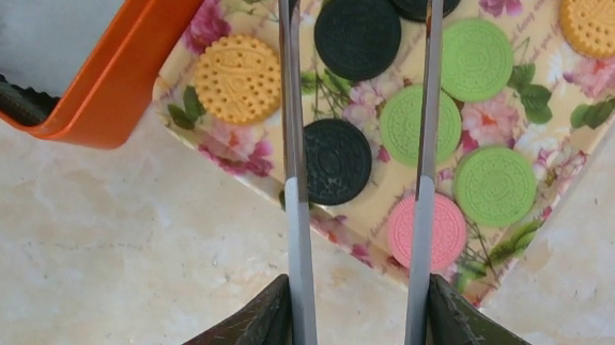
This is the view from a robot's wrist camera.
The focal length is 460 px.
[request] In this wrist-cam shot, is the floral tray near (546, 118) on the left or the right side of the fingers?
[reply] right
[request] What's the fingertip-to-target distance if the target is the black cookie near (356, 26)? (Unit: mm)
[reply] ~154 millimetres
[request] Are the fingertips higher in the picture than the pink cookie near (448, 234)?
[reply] no
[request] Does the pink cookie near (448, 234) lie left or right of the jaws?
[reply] right
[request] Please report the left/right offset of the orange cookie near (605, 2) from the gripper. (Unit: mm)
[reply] 128 millimetres right
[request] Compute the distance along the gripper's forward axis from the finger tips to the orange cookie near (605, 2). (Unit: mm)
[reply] ~166 millimetres
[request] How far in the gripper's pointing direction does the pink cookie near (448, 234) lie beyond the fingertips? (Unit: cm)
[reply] ~7.8 centimetres
